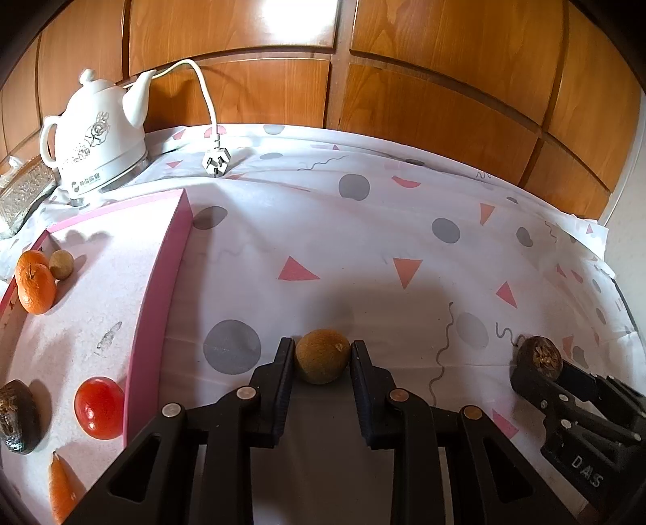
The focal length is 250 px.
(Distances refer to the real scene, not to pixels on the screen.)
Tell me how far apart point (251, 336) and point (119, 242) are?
0.487ft

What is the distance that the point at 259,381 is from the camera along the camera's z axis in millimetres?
86

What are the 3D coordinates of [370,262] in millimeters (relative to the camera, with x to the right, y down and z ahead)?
(35, -13, 173)

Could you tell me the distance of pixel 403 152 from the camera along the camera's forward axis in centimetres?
32.0

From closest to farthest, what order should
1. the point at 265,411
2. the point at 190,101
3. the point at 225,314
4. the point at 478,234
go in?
1. the point at 265,411
2. the point at 225,314
3. the point at 478,234
4. the point at 190,101

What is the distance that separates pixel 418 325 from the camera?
0.469ft

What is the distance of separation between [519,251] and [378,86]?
0.292 meters

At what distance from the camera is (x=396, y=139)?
1.078 ft

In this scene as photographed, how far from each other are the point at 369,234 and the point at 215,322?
5.25 inches

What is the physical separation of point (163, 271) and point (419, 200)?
229 mm

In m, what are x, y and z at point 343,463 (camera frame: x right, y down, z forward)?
(0.010, 0.078, 0.085)

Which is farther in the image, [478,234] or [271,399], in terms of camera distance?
[478,234]

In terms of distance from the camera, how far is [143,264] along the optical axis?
14.1cm

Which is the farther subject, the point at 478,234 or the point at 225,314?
the point at 478,234

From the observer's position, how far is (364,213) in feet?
0.700

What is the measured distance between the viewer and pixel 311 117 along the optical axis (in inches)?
12.35

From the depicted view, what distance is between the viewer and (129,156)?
0.754 ft
